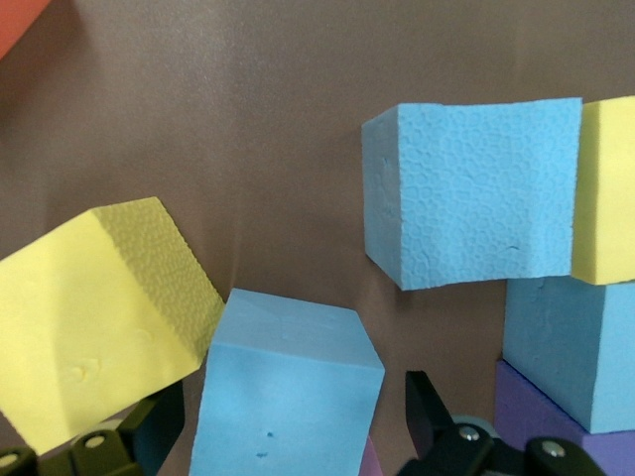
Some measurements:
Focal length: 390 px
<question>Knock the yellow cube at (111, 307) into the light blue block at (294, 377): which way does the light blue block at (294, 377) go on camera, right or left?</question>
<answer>Right</answer>
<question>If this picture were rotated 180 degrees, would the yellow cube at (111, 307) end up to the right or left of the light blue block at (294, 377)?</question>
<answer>Right</answer>
